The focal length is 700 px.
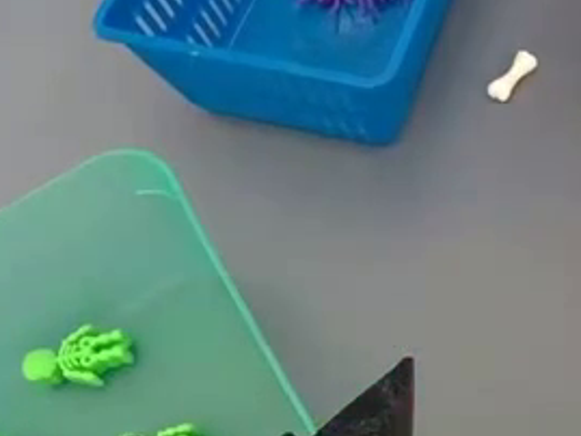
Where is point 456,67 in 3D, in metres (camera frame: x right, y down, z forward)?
(0.069, -0.062, 0.286)

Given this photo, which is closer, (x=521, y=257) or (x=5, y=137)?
(x=521, y=257)

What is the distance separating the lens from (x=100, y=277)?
258 mm

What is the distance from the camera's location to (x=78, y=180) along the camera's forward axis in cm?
22.1

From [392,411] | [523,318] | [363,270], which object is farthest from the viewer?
[363,270]

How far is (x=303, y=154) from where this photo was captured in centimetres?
28.4

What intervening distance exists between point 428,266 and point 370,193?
3.9 cm

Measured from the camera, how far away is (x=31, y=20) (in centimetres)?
35.7

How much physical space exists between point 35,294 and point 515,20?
0.699 ft

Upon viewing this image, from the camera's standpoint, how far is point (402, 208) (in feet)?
0.859

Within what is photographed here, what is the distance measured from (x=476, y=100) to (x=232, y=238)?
0.110 meters

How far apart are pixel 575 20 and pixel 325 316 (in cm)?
16.4

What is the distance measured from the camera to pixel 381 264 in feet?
0.831

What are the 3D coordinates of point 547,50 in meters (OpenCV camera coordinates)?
(0.106, -0.070, 0.279)

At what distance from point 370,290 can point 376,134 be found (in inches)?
2.34

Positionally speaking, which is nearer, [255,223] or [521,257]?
[521,257]

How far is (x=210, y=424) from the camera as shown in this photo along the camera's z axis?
0.790 ft

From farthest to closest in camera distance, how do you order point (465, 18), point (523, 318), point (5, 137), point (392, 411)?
point (5, 137) > point (465, 18) > point (523, 318) > point (392, 411)

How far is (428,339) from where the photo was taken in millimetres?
235

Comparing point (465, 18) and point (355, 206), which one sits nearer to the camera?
point (355, 206)

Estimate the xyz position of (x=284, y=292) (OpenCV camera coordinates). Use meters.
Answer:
(-0.002, 0.027, 0.258)

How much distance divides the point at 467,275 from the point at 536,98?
8.2 cm

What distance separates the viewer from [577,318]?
224mm
